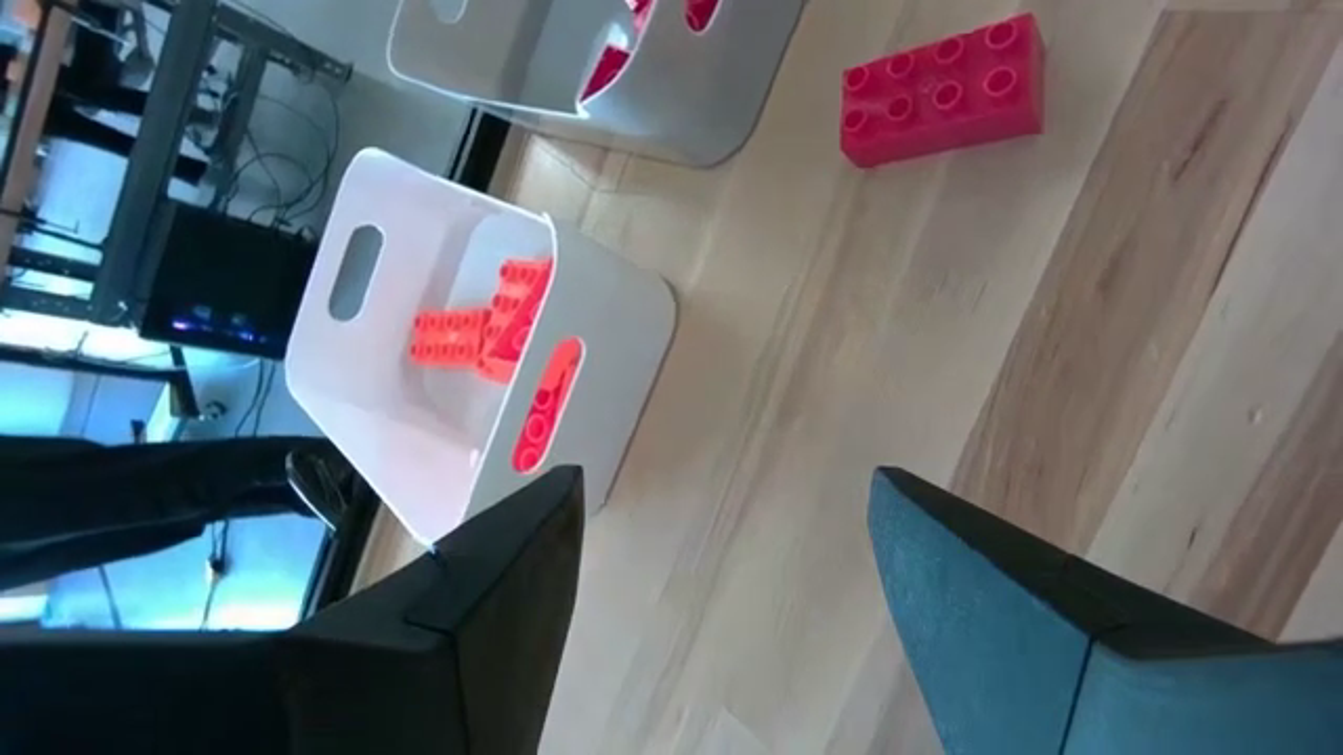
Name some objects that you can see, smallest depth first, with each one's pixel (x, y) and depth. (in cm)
red toy brick: [981, 87], 21.5 cm
white plastic bin: [693, 97], 26.0 cm
red toy brick: [613, 59], 31.7 cm
red toy brick: [443, 338], 37.3 cm
white plastic bin: [399, 240], 38.4 cm

